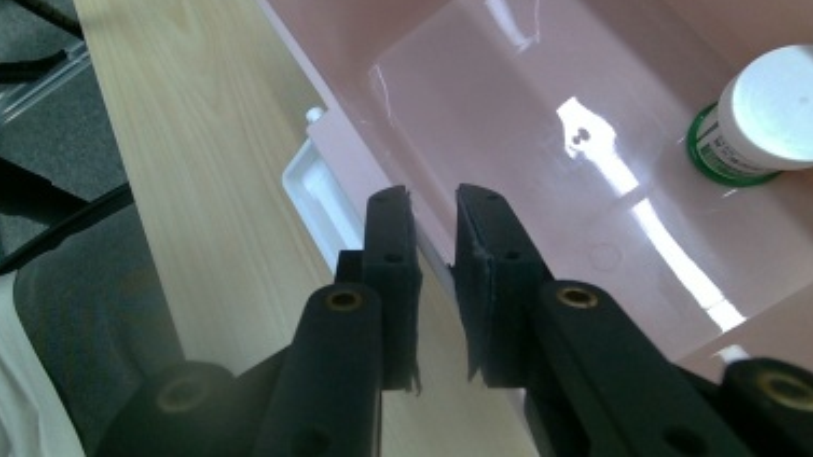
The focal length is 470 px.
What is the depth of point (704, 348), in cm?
20.0
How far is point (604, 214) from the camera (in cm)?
22.0
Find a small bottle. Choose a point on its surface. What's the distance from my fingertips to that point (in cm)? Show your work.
Where the fingertips would meet: pixel (428, 224), depth ≈ 11.2 cm
Small bottle: pixel (775, 128), depth ≈ 16.2 cm
Forward = object depth - fingertip depth = 16.2 - 11.2 = 5.0 cm
Right of the fingertips ≈ 12.5 cm
Down from the fingertips ≈ -3.1 cm
Straight-line distance = sqrt(forward^2 + right^2 + down^2) = sqrt(5.0^2 + 12.5^2 + (-3.1)^2) = 13.8 cm
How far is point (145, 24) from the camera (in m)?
0.319
